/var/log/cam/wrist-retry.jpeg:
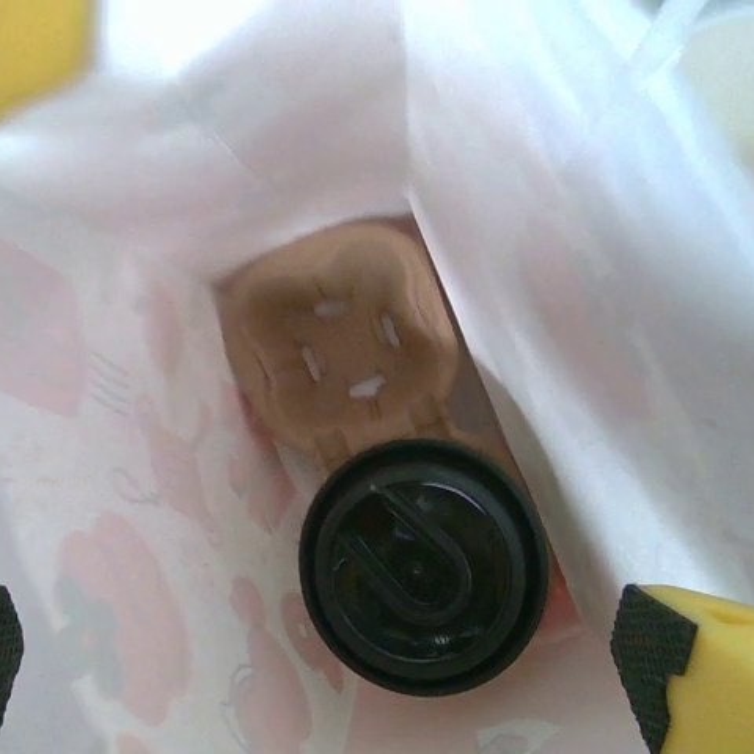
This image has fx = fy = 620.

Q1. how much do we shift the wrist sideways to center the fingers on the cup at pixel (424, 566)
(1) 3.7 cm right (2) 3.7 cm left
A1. (1)

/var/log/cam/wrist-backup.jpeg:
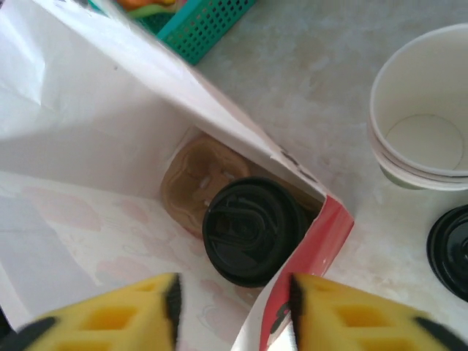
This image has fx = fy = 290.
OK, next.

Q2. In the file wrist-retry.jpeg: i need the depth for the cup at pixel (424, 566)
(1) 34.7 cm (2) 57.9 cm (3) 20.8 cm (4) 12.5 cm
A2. (3)

